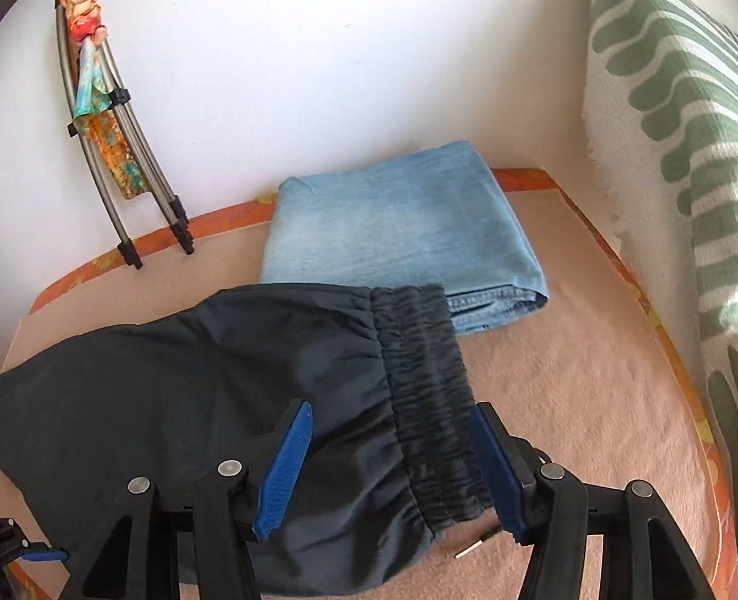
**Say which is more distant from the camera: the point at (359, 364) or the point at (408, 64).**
The point at (408, 64) is the more distant one.

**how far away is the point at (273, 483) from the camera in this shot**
The point at (273, 483) sits about 2.8 inches away.

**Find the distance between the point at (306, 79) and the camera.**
I'd estimate 14.5 inches.

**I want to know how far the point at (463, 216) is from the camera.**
Its depth is about 12.4 inches.

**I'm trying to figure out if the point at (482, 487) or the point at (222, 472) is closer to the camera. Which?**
Closer: the point at (222, 472)

